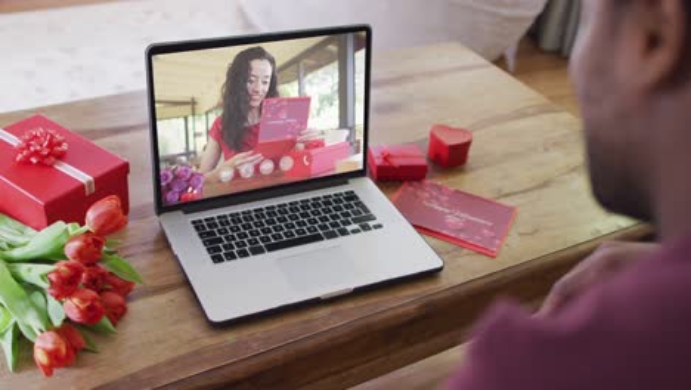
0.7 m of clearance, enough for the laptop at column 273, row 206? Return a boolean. True
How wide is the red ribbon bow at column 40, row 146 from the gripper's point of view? 0.08 m.
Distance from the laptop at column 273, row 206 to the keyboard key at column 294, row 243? 0.10 m.
